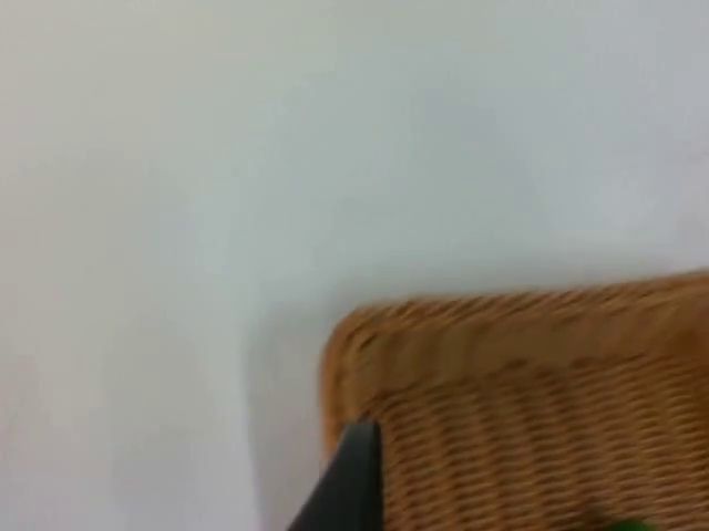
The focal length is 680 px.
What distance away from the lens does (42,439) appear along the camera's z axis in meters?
0.317

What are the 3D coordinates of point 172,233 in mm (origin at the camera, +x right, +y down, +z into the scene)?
(-100, -23, 364)

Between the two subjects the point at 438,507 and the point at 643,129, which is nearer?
the point at 438,507

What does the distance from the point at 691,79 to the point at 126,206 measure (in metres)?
0.422

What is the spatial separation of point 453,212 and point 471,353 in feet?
0.304

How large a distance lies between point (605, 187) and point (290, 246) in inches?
8.78

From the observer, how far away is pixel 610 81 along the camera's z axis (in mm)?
493

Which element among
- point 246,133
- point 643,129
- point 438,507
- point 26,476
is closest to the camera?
point 26,476

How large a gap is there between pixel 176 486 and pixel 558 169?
1.005ft

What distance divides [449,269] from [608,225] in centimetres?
12.3

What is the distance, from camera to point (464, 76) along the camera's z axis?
45.5cm

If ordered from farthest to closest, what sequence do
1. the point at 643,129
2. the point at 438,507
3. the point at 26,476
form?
1. the point at 643,129
2. the point at 438,507
3. the point at 26,476

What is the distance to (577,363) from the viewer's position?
15.81 inches

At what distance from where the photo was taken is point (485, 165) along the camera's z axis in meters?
0.438

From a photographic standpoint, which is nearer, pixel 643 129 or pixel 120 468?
pixel 120 468

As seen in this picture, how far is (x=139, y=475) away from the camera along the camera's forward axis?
0.324 meters

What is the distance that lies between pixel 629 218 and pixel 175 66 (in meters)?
0.305

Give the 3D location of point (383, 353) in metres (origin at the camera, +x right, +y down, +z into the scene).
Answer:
(0.013, 0.038, 0.343)

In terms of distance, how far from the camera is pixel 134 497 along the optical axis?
0.320 metres

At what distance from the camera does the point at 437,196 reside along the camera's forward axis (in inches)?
16.52

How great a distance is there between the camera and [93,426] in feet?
1.065

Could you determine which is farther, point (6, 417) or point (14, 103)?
point (14, 103)

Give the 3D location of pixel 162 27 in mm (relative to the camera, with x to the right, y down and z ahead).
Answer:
(-114, -146, 399)
